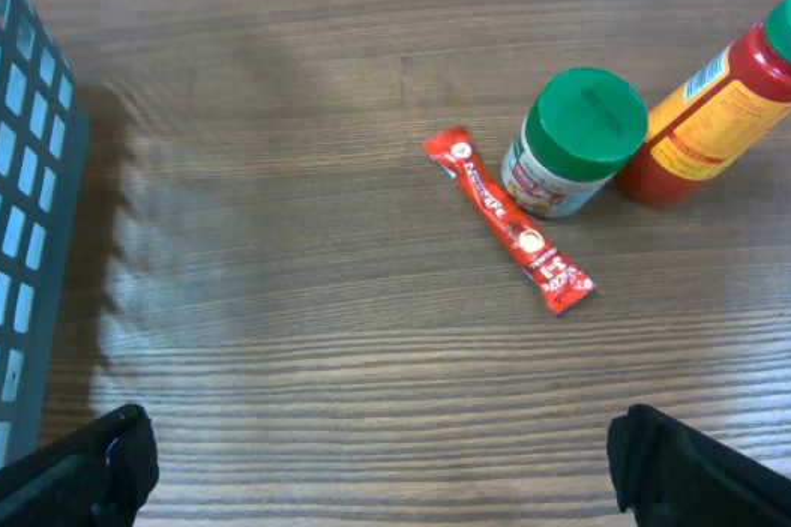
- lateral correction for the bottle @ (721, 113): right
- the green cap @ (587, 122) offset from fingertips (cm): 11 right, 2 up, 22 forward
- the bottle @ (721, 113) forward separation from the jaw tips along the gripper's axis (cm): 21
